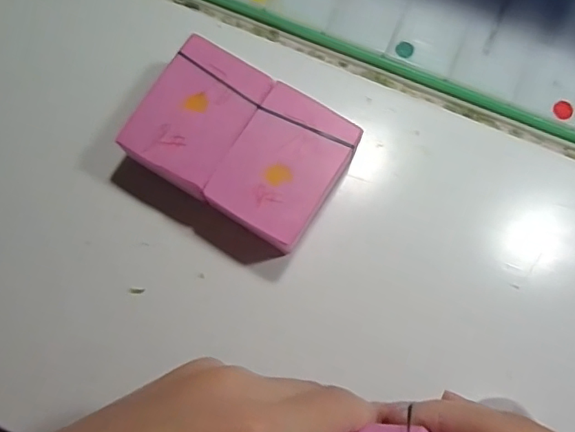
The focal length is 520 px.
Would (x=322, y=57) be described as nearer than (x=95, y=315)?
No

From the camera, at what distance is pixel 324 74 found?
0.302m

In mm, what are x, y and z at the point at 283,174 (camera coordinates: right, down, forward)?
(-2, -21, 258)

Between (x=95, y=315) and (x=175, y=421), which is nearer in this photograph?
(x=175, y=421)

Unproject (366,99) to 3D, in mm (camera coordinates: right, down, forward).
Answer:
(46, -68, 302)

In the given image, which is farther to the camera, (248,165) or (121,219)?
(121,219)

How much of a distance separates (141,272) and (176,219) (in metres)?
0.034

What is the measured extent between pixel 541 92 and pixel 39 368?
0.315m

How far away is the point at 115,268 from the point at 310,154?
12.2 centimetres

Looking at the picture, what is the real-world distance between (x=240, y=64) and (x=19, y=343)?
0.623ft

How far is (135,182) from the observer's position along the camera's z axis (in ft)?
0.949

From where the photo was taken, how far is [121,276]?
27.9 centimetres

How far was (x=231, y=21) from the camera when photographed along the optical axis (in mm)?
315

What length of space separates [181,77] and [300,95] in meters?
0.062

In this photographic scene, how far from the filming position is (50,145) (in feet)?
0.974

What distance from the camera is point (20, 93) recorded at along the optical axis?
301 millimetres

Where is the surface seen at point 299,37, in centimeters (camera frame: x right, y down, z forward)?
(0.7, -10.8, 31.3)

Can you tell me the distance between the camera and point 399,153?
297 millimetres

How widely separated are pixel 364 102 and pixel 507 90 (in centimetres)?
8.0

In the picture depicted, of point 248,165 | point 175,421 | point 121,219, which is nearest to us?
point 175,421

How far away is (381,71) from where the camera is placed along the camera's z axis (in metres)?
0.306

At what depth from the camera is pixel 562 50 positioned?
30.1 centimetres

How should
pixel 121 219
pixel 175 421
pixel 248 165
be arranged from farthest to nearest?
pixel 121 219, pixel 248 165, pixel 175 421
